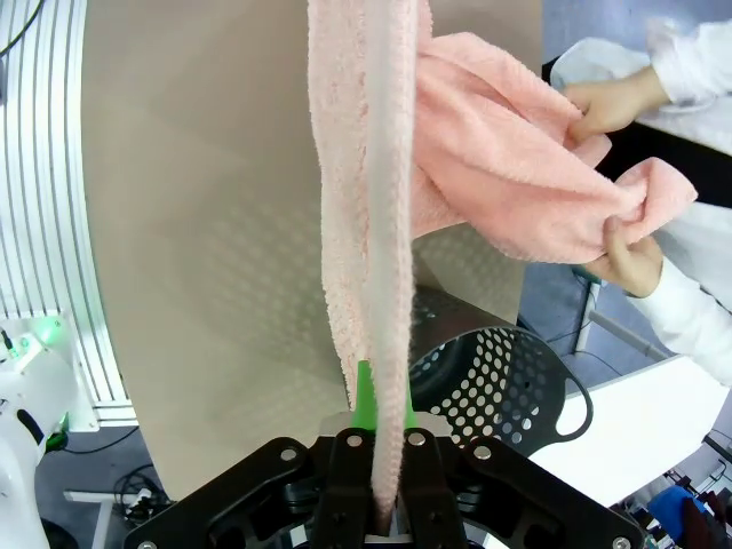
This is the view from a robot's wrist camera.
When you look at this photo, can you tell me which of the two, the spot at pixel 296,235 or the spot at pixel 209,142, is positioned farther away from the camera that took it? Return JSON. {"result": "spot at pixel 296,235"}
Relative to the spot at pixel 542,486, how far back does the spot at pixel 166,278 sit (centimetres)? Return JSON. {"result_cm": 38.5}
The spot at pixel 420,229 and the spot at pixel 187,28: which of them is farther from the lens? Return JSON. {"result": "spot at pixel 420,229"}
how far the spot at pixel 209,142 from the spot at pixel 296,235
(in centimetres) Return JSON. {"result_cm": 15.3}
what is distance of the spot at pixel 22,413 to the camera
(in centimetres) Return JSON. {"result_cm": 42.2}
